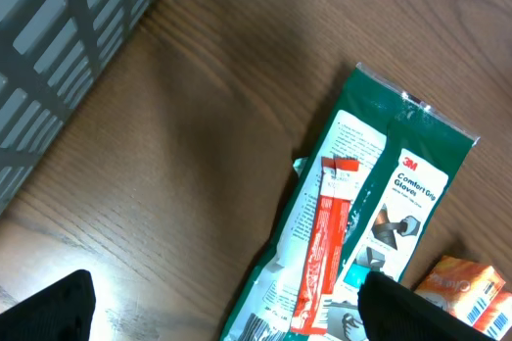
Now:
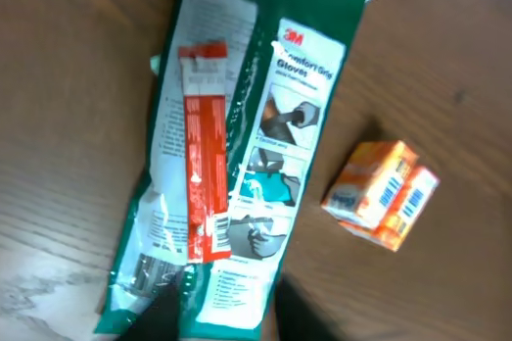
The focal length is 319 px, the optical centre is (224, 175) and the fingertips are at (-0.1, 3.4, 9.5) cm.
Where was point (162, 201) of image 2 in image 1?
[282, 273]
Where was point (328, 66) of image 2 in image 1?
[433, 190]
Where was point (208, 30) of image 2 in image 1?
[347, 149]
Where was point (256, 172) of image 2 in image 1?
[360, 266]
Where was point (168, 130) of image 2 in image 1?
[301, 218]
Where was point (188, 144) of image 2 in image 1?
[314, 232]
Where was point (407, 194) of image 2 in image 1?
[493, 316]
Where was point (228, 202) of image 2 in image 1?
[334, 286]
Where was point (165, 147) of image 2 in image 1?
[296, 230]
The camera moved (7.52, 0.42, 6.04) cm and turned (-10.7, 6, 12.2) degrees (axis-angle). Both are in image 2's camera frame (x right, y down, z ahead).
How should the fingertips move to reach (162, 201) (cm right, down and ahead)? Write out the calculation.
Same point in image 1: (282, 273)
Lens distortion: small
Without the rotation = (282, 273) rotated by (10.7, -6, -12.2) degrees = (259, 200)
Disparity in x = 259 - 162 = 97 px
Pixels from centre = 259 - 224 = 35 px
Depth = (focal length × move right - pixels from centre × move ahead) / disparity = (319 × 7.52 - 35 × 6.04) / 97 = (2398.88 - 211.4) / 97 = 2187.48 / 97 = 22.6 cm
Right of the camera = (x - centre x) × depth / focal length = (162 - 224) × 22.6 / 319 = -4.4 cm
Down from the camera = (y - centre y) × depth / focal length = (201 - 175) × 22.6 / 319 = 1.8 cm
Offset = (right, down, depth) - fingertips = (-4.4, 1.8, 22.6) - (-0.1, 3.4, 9.5) = (-4.3, -1.6, 13.1) cm
Is that point where the fingertips would close? no
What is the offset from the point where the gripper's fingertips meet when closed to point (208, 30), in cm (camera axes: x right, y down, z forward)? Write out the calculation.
Same point in image 1: (347, 149)
Lens distortion: small
Without the rotation = (347, 149) rotated by (10.7, -6, -12.2) degrees = (300, 67)
Disparity in x = 300 - 208 = 92 px
Pixels from centre = 300 - 224 = 76 px
Depth = (focal length × move right - pixels from centre × move ahead) / disparity = (319 × 7.52 - 76 × 6.04) / 92 = (2398.88 - 459.04) / 92 = 1939.84 / 92 = 21.1 cm
Right of the camera = (x - centre x) × depth / focal length = (208 - 224) × 21.1 / 319 = -1.1 cm
Down from the camera = (y - centre y) × depth / focal length = (30 - 175) × 21.1 / 319 = -9.6 cm
Offset = (right, down, depth) - fingertips = (-1.1, -9.6, 21.1) - (-0.1, 3.4, 9.5) = (-1.0, -13.0, 11.6) cm
Is that point where the fingertips would close? no
